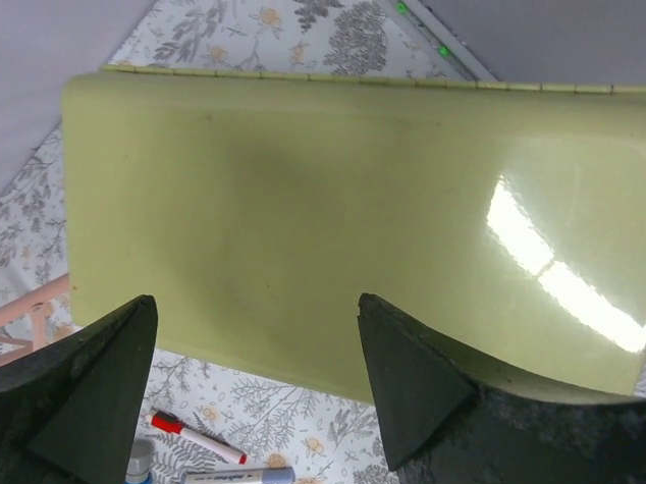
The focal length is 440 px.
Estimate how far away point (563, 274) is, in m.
0.168
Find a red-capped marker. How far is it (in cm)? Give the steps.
Position in the image: (166, 422)
Edges: (147, 413), (245, 461)
Span in the image = sqrt((245 - 147)^2 + (461 - 413)^2) = 109 px
Physical span ≈ 11.4 cm
Distance = focal length * physical span / span in the image = 440 * 11.4 / 109 = 46.0 cm
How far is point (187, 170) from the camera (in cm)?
21.4
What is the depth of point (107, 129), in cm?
22.5
